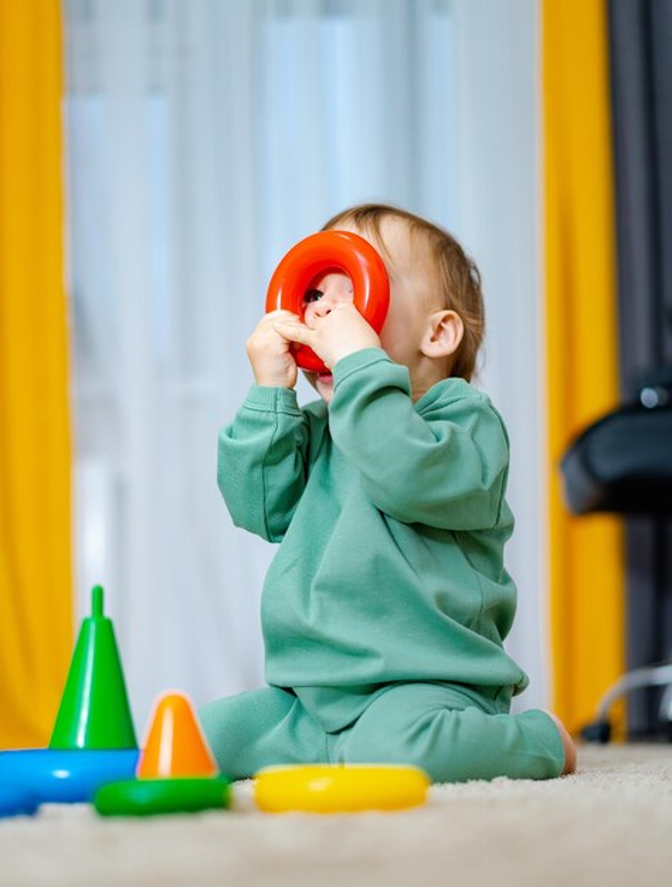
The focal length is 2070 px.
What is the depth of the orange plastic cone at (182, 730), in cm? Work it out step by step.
Opposite edges: (176, 691), (176, 778)
Real size ≈ 6.4 cm
Size in pixels = 778 - 691 = 87 px
Depth = focal length × real size / size in pixels = 2070 × 6.4 / 87 = 152.3 cm
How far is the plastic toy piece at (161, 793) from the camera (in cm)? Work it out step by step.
Opposite edges: (93, 799), (230, 794)
Real size ≈ 9.6 cm
Size in pixels = √((230 - 93)² + (799 - 794)²) = 137 px
Depth = focal length × real size / size in pixels = 2070 × 9.6 / 137 = 145.1 cm
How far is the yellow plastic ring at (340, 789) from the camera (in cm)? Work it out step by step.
Opposite edges: (252, 788), (429, 788)
Real size ≈ 12.5 cm
Size in pixels = 429 - 252 = 177 px
Depth = focal length × real size / size in pixels = 2070 × 12.5 / 177 = 146.2 cm
